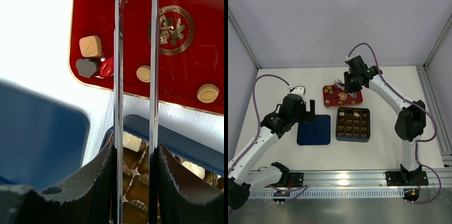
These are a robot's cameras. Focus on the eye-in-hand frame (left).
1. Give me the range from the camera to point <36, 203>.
~0.039m
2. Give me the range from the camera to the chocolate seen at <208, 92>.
~0.250m
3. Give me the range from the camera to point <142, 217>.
~0.299m
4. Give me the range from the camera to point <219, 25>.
~0.243m
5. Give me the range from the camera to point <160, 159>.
~0.109m
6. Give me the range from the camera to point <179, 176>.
~0.087m
